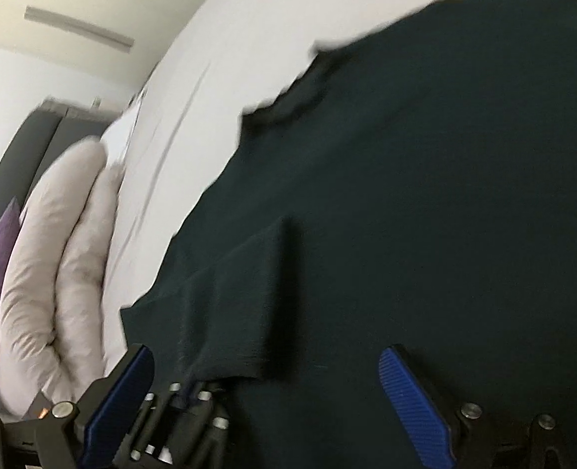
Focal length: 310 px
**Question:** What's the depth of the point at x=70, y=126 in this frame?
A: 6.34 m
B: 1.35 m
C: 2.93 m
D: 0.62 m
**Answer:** B

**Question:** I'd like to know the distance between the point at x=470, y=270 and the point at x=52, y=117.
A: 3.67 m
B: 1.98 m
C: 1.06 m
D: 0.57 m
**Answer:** B

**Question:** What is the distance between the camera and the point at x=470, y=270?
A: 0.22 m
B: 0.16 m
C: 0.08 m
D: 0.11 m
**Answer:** D

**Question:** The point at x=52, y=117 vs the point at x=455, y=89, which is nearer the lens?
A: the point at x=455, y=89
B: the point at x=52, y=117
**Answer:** A

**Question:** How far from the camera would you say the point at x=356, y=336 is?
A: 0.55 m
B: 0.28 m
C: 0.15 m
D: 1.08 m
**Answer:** C

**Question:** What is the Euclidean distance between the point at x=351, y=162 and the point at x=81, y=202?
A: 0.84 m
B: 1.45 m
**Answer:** A

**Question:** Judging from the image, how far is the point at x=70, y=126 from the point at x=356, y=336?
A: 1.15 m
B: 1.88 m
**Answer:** B

